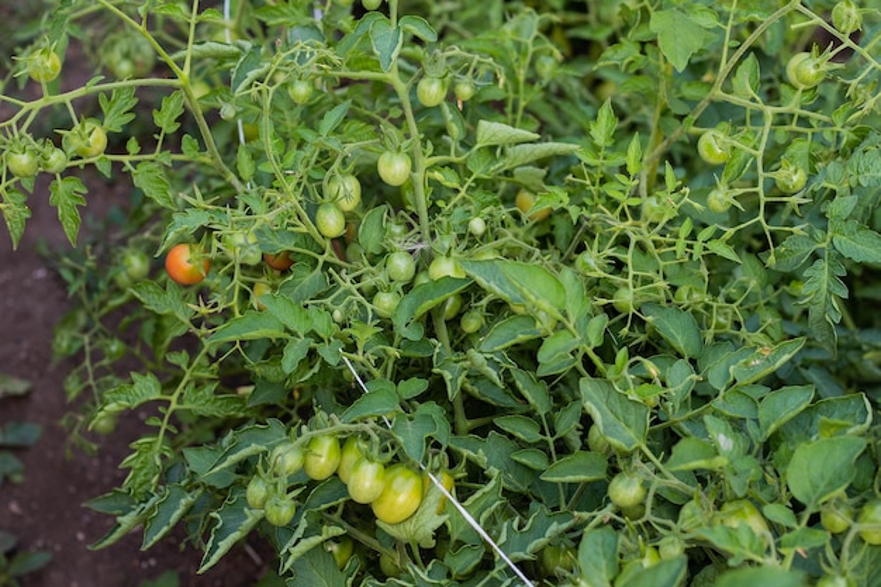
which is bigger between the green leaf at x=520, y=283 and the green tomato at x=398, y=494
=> bigger is the green leaf
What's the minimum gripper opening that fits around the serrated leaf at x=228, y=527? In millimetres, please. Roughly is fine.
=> I'd estimate 29 mm.
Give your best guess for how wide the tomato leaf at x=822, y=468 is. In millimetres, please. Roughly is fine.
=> 37 mm, roughly.
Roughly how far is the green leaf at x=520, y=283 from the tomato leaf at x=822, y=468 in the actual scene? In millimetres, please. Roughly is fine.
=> Close to 221 mm.
